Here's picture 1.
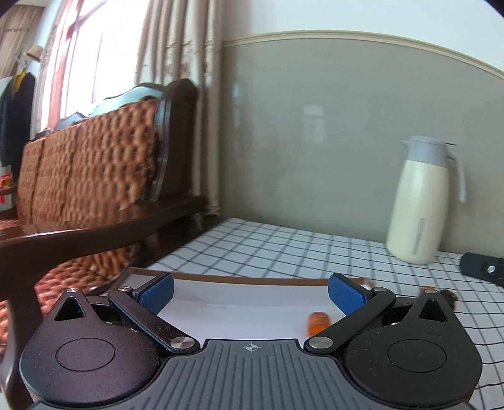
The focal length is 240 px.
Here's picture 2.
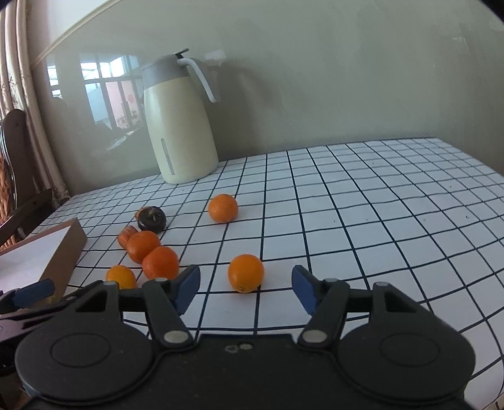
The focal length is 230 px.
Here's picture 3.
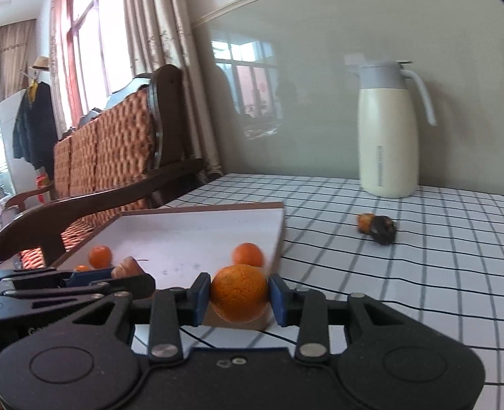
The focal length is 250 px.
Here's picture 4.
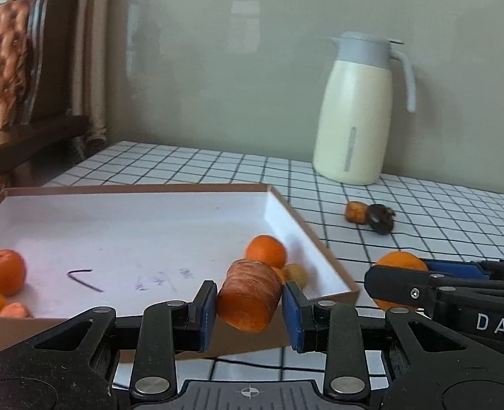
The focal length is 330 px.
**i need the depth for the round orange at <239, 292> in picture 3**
11.7 centimetres, roughly.

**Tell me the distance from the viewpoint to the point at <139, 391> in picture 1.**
That's 3.9 centimetres.

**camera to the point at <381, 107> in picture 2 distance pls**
It's roughly 46.4 centimetres from the lens.

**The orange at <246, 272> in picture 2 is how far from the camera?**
I'd estimate 18.9 centimetres.

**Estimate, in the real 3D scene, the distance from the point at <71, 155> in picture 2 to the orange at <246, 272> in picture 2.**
Estimated: 76.7 centimetres.

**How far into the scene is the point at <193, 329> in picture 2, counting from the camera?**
The depth is 17.2 centimetres.

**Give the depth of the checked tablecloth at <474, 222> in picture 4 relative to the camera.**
The checked tablecloth at <474, 222> in picture 4 sits about 47.9 centimetres away.

